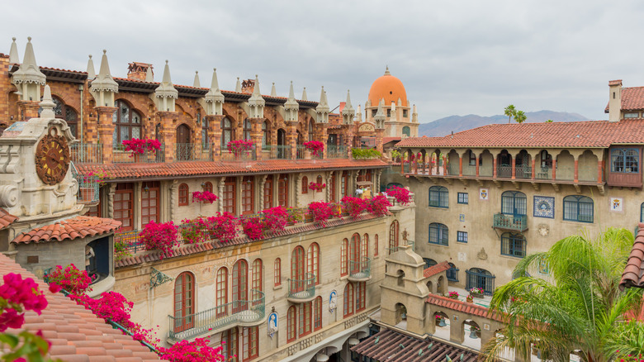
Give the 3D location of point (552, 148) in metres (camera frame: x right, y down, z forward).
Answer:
(18.70, -2.64, 35.59)

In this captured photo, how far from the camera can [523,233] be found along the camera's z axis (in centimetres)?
3872

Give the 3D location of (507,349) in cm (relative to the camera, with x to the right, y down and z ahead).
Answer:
(1167, 1058, 2766)

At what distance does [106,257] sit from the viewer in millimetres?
18266

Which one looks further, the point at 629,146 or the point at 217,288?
the point at 629,146

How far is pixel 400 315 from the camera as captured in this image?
3300cm

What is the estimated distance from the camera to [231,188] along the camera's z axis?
2836 centimetres

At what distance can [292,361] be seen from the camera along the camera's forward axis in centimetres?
2889

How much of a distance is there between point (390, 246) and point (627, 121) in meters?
21.6

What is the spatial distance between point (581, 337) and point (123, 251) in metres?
18.9

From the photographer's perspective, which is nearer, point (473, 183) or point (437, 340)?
point (437, 340)

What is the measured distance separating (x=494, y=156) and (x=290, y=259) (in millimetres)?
21481

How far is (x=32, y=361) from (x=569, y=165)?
4029 cm

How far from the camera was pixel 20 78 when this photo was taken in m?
18.9

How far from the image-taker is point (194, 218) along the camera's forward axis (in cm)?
2620

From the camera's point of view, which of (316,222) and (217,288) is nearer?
(217,288)

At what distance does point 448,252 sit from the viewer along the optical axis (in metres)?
42.8

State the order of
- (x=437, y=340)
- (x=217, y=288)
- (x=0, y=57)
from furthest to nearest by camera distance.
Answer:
(x=437, y=340), (x=217, y=288), (x=0, y=57)

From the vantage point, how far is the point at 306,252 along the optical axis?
30016 mm

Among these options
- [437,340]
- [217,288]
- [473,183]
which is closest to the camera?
[217,288]

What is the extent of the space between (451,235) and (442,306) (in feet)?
45.3

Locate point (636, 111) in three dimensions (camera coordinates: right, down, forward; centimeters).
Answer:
(2548, -558, 3553)

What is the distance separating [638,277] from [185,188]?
22.2 meters
